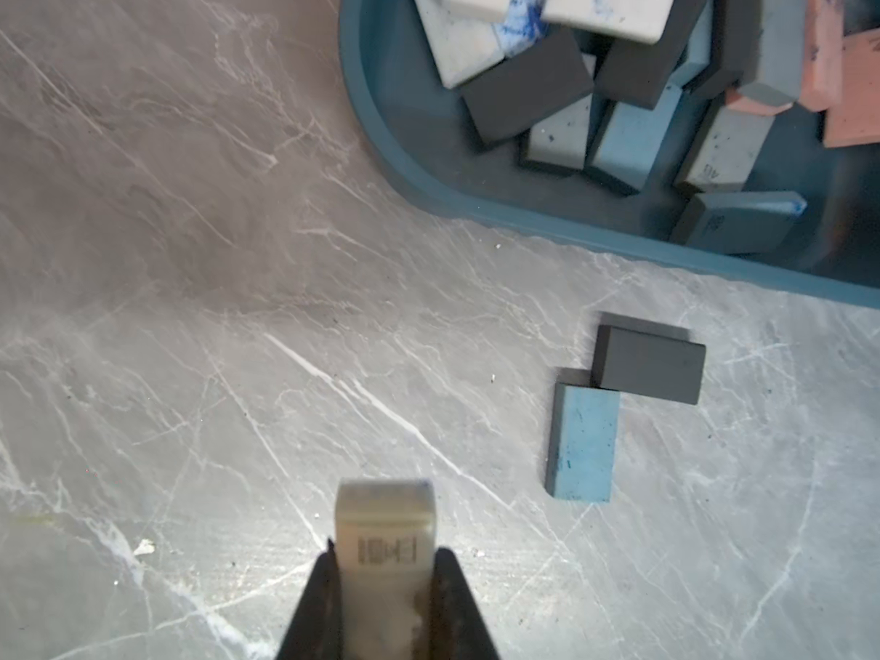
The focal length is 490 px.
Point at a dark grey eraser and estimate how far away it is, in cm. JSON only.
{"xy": [542, 79], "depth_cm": 18.8}
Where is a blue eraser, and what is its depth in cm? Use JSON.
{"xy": [586, 409], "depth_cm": 20.1}
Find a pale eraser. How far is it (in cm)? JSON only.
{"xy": [464, 43], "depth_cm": 18.9}
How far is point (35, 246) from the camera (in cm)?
18.9
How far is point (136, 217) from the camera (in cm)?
19.3
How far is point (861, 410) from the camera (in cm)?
22.7
